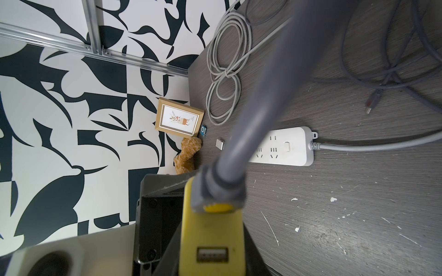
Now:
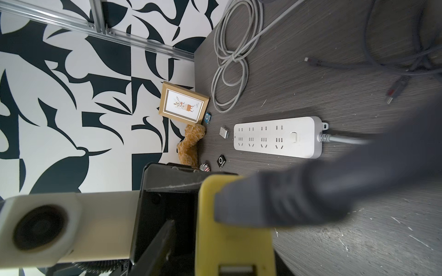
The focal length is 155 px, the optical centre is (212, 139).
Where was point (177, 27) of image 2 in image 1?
[171, 46]
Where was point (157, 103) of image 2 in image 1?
[153, 118]
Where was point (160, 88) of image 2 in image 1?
[155, 104]
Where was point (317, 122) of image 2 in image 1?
[307, 131]
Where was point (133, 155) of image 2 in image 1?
[130, 171]
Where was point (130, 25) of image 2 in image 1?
[125, 46]
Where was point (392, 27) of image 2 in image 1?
[363, 48]
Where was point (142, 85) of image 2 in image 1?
[138, 101]
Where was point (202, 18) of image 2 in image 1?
[195, 38]
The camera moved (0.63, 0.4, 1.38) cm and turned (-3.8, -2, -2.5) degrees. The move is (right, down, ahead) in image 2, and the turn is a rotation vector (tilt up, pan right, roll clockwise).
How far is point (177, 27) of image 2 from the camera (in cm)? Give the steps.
Same point in image 1: (171, 46)
Lens distortion: small, but non-square pixels can throw off triangulation
Depth by eye ≈ 63.5 cm
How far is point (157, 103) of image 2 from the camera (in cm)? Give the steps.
Same point in image 1: (153, 118)
Lens distortion: small
With the camera's turn undone = (153, 118) rotated by (3.8, 2, 2.5) degrees = (160, 105)
Shift in x = 160 - 157 = 3 px, too small to triangulate
Depth by eye ≈ 75.6 cm
